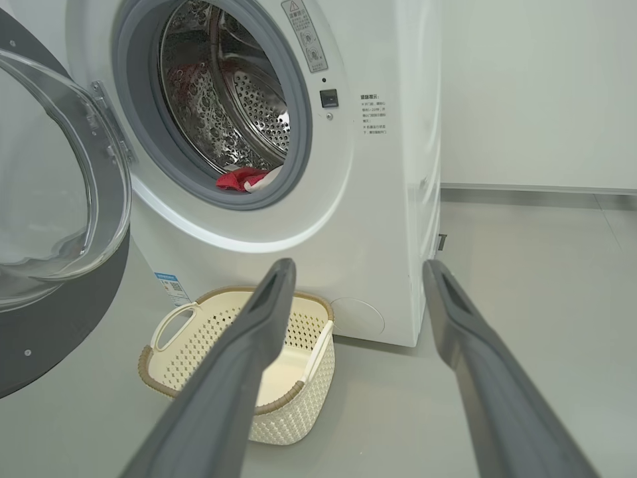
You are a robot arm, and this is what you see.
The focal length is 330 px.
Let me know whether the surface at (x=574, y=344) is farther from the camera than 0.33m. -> Yes
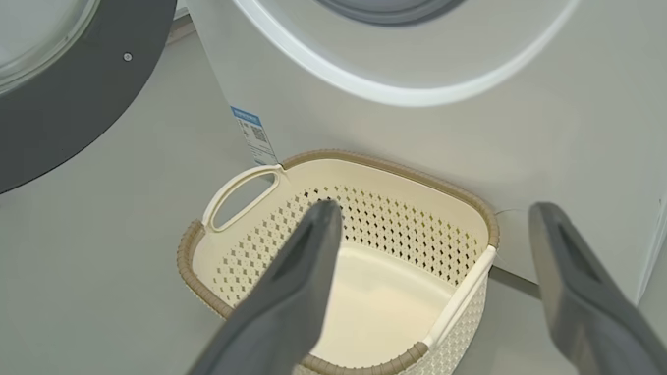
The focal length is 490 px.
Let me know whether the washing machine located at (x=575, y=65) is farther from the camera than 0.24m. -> Yes
